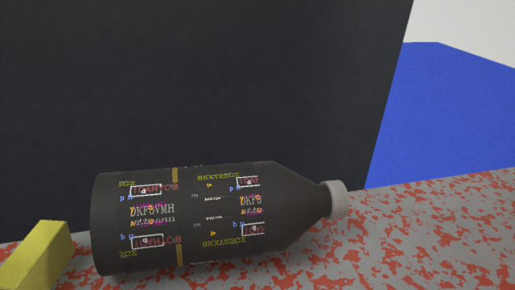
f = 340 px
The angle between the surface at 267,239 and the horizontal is 88 deg.
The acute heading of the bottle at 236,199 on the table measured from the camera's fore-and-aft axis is 75 deg.
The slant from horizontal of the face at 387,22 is 90 deg.
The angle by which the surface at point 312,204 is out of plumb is 31 deg.
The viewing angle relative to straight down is 60 deg.
